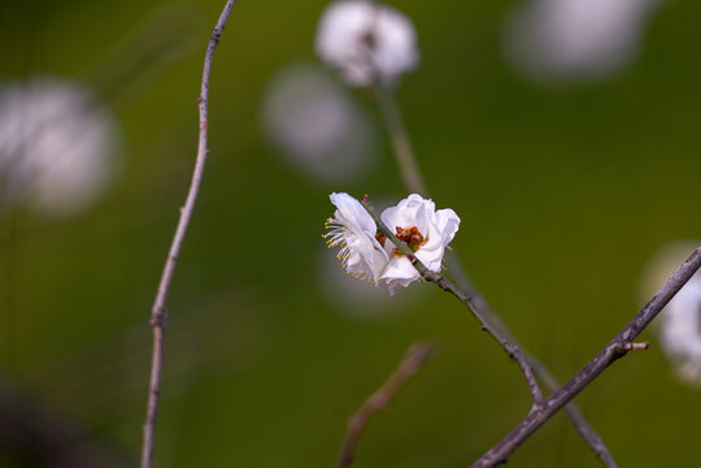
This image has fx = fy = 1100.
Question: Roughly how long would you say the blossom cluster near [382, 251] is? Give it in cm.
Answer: 3.5 centimeters

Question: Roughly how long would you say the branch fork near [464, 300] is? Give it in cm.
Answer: 6.6 centimeters

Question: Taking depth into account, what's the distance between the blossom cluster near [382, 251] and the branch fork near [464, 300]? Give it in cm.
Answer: 3.3 centimeters

